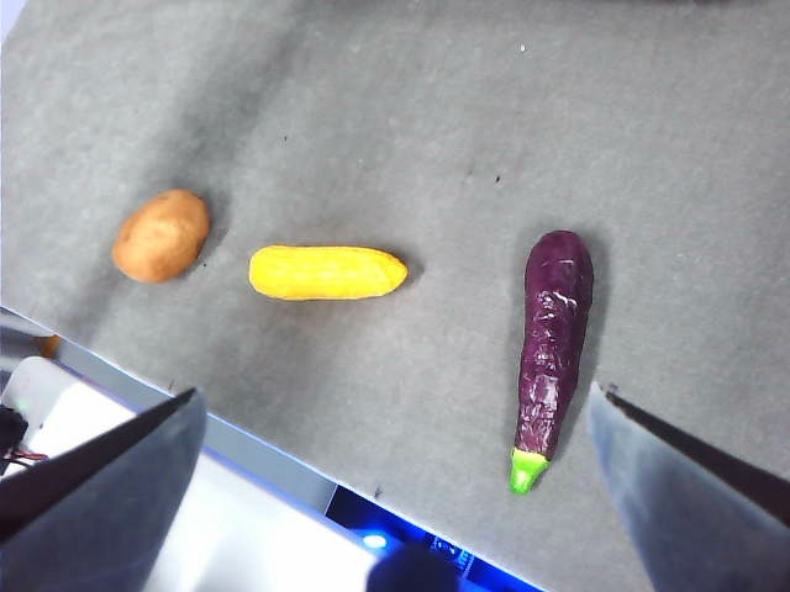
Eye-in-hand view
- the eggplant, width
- 0.037 m
